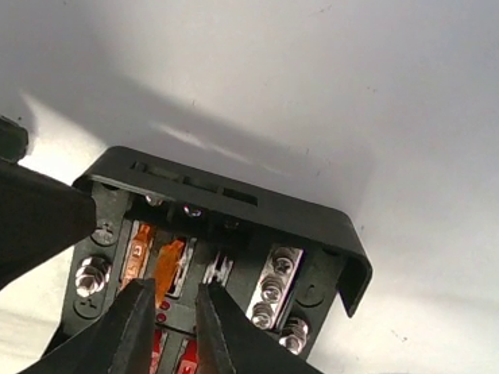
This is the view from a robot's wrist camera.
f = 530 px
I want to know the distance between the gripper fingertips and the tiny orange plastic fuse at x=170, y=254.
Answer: The distance from the fingertips to the tiny orange plastic fuse at x=170, y=254 is 14 mm.
